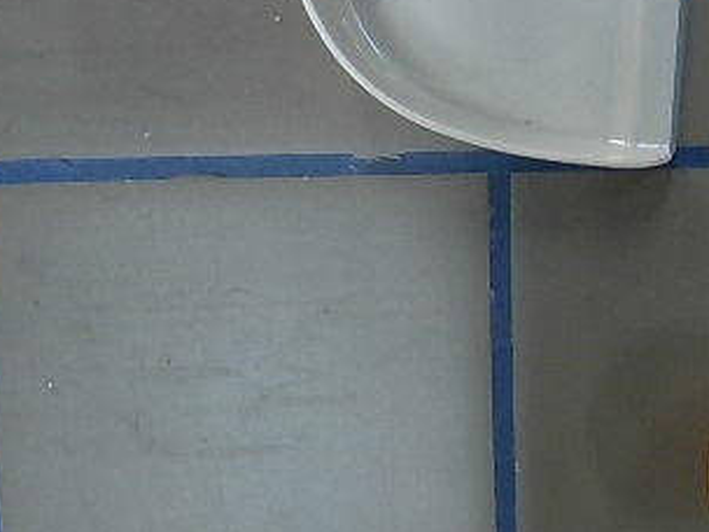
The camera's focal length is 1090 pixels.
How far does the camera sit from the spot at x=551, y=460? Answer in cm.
48.6
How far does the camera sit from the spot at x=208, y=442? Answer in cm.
50.2
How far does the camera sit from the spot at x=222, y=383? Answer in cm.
49.8
